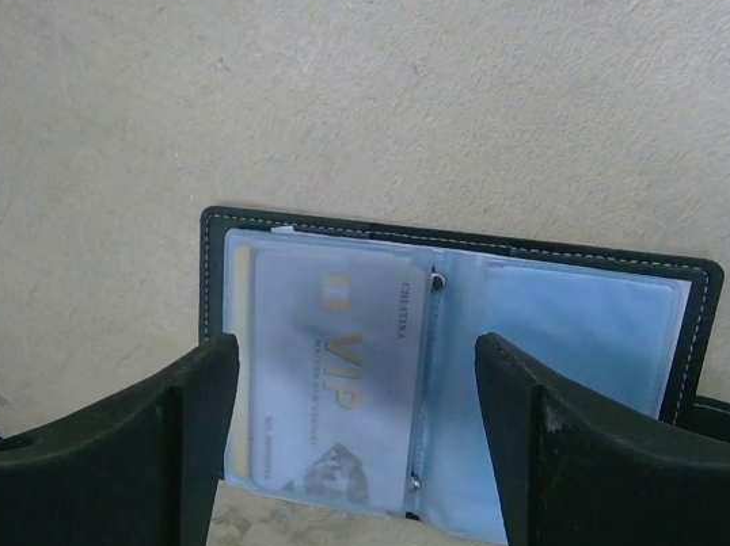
The point at (x=443, y=430) has a depth from the camera of 17 cm.
Of the point at (x=322, y=132) and the point at (x=67, y=350), the more distant from the viewpoint is the point at (x=67, y=350).
The estimated distance from the point at (x=452, y=119) to the point at (x=12, y=333) is 19 cm.
Measured point to point, the point at (x=443, y=430) and the point at (x=67, y=350) are 15 cm apart.
The point at (x=452, y=119) has a depth from the camera of 16 cm.
In terms of distance to the camera, between the point at (x=513, y=128) and the point at (x=12, y=333) the larger belongs to the point at (x=12, y=333).
The photo places the point at (x=536, y=221) at a depth of 16 cm.
